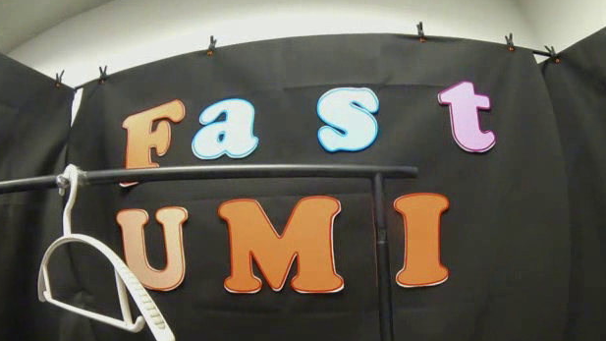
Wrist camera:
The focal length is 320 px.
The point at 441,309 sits 83 centimeters from the camera.
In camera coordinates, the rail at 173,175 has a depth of 40 centimeters.
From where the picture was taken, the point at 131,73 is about 134 centimeters away.
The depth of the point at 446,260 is 88 centimeters.
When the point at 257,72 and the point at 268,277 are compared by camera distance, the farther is the point at 257,72.
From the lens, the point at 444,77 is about 112 centimeters away.
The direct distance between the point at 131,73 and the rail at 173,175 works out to 131 centimeters.
